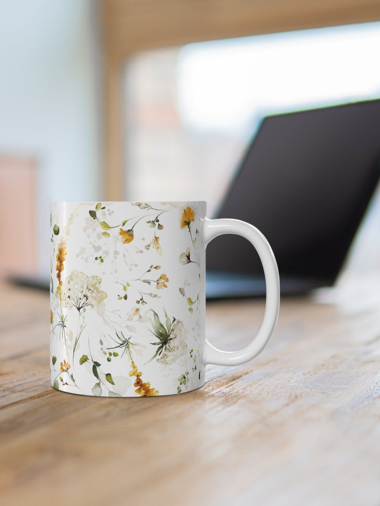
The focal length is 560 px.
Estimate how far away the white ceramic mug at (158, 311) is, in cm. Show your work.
Opposite edges: (49, 298), (279, 298)
True size ≈ 15.8 cm
Size in pixels = 279 − 49 = 230 px
Distance from the camera = focal length × true size / size in pixels = 560 × 15.8 / 230 = 38.5 cm
